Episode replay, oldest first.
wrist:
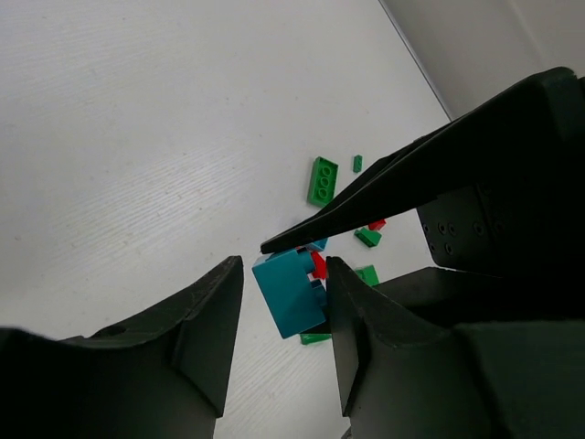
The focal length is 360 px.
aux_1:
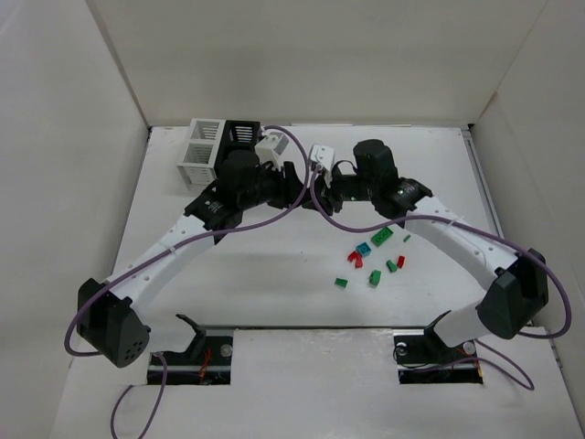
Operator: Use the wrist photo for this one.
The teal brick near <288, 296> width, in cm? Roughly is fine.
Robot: 2 centimetres
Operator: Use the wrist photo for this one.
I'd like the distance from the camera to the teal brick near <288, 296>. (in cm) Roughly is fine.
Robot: 14 centimetres
